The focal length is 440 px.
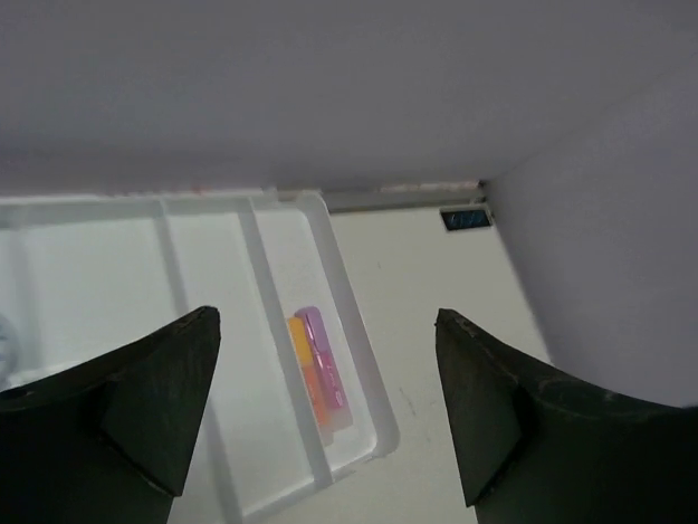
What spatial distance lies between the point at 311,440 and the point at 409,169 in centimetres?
34.8

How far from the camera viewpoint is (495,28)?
0.335 meters

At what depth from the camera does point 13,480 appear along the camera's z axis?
0.193ft

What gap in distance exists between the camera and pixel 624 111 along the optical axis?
22.68 inches

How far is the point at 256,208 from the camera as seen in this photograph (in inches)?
17.44

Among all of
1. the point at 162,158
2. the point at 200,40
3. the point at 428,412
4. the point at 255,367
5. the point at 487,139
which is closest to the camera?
the point at 200,40

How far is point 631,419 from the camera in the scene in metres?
0.047

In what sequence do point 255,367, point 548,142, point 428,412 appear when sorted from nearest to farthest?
point 255,367 → point 428,412 → point 548,142

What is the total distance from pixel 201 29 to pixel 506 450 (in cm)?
26.0

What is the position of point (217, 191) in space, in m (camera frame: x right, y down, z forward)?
(-0.124, -0.066, 0.409)

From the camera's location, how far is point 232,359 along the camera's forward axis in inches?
15.01

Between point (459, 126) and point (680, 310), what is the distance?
372 millimetres

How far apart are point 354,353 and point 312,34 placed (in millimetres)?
296

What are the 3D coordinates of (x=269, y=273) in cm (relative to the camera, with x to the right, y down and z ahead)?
(-7.8, 1.1, 42.9)

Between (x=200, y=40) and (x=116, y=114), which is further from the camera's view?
(x=116, y=114)

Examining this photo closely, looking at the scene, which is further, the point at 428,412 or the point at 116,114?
the point at 428,412

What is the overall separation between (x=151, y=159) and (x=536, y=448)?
0.360 m

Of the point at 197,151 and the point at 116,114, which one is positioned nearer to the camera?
the point at 116,114

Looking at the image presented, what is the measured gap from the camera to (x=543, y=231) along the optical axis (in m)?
0.683

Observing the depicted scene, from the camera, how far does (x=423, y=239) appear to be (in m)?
0.582

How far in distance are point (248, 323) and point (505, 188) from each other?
0.505m

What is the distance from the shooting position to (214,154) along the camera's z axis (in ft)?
1.245

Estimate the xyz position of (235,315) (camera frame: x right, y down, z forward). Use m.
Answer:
(-0.104, 0.049, 0.397)
